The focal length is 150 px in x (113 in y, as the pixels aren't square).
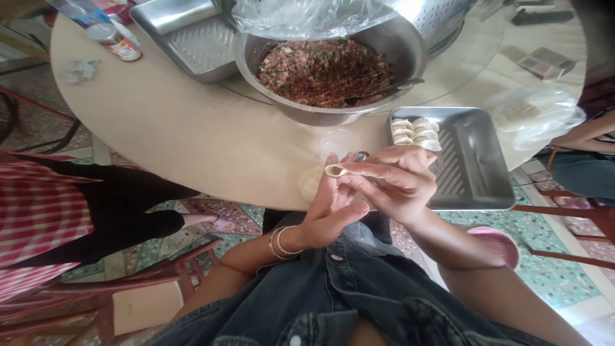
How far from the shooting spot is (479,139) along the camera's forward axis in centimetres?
30.0

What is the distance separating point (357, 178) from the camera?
0.500 feet

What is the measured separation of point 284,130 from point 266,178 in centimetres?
13.6

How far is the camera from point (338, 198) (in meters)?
0.190

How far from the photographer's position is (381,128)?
0.321 metres

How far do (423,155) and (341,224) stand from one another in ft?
0.394

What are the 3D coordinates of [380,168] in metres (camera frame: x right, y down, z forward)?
(0.065, -0.003, 0.136)

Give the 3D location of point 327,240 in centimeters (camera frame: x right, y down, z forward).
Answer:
(1.9, 8.6, 14.3)

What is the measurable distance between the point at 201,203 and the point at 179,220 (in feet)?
1.384

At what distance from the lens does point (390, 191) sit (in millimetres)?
150

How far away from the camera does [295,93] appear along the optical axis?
27.2 centimetres

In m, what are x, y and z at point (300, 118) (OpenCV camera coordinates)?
(-0.013, -0.126, 0.274)

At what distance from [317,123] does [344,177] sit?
18.1cm

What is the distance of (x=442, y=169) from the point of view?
309mm

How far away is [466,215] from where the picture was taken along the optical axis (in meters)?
1.086

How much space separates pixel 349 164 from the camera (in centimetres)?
14.8

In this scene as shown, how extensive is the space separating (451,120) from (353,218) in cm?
38.8

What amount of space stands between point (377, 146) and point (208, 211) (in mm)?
1155
